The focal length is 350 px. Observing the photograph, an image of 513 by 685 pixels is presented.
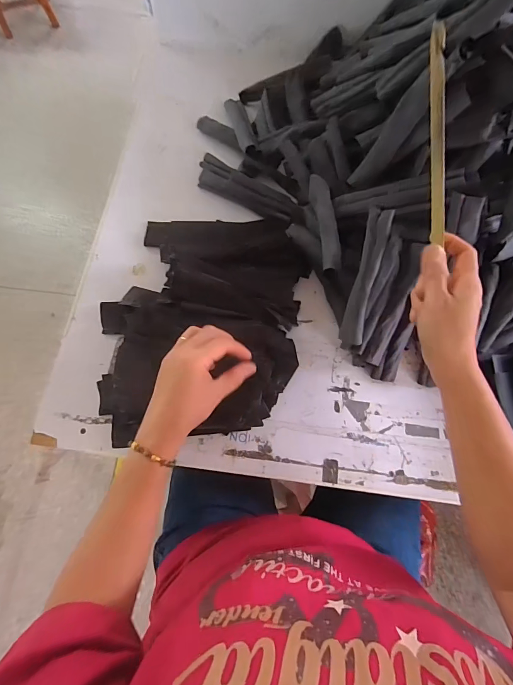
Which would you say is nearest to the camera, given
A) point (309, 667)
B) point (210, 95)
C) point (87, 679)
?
point (309, 667)

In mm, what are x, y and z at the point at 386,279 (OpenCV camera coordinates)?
(187, -92, 509)

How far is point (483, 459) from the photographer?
0.340 metres

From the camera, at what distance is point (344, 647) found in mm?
237

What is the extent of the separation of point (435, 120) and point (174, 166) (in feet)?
1.548

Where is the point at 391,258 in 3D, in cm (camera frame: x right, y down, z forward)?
(19.4, -12.1, 50.8)

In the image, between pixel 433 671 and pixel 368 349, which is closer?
pixel 433 671

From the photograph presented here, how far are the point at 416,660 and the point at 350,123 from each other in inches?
27.86

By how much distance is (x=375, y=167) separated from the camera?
0.538m

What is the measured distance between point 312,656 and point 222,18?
1.047 m

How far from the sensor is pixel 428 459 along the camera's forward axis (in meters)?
0.520

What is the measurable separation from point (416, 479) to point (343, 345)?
0.716 feet

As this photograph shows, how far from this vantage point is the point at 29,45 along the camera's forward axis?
189.1 centimetres

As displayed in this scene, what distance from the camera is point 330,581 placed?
12.95 inches

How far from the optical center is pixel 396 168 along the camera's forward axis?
1.703 ft

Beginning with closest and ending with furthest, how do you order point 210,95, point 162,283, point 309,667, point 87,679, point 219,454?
point 309,667 → point 87,679 → point 219,454 → point 162,283 → point 210,95

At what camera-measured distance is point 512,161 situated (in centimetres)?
52.1

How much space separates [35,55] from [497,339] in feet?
8.017

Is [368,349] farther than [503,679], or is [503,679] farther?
[368,349]

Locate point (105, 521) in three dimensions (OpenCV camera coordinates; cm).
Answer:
(-14.6, 17.2, 34.0)

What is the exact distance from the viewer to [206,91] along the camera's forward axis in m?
0.801

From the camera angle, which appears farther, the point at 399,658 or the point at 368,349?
the point at 368,349

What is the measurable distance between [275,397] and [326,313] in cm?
17.2
